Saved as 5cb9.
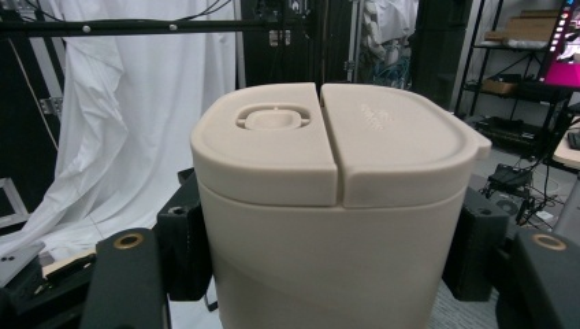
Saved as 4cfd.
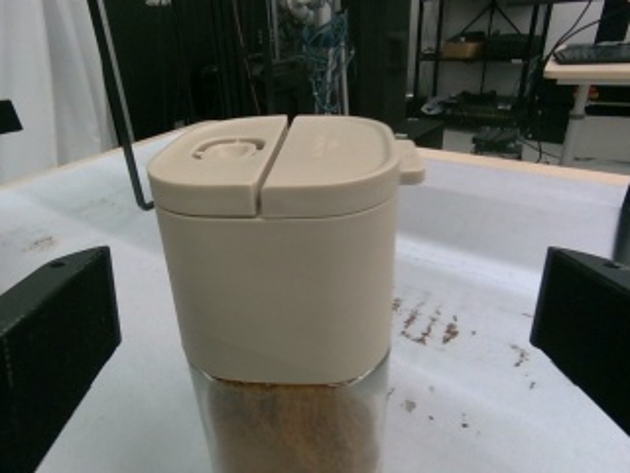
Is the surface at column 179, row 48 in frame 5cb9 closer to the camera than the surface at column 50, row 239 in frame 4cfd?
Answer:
No.
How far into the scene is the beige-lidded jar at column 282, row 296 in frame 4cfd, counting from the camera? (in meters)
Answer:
About 0.10 metres.
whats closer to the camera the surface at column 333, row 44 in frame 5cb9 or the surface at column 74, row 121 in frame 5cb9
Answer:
The surface at column 74, row 121 in frame 5cb9.
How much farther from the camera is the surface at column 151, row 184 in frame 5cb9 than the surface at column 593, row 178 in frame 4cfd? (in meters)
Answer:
1.32 metres.
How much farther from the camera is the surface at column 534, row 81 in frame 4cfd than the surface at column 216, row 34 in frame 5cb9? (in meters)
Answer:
0.79 metres.
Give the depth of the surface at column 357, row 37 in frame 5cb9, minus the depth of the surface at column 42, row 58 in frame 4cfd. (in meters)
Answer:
0.97 metres.
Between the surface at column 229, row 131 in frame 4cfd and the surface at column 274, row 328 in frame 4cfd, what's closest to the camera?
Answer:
The surface at column 274, row 328 in frame 4cfd.
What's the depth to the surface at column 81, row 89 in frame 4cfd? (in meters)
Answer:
About 1.59 metres.
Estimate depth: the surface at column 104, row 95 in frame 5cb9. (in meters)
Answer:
About 1.43 metres.
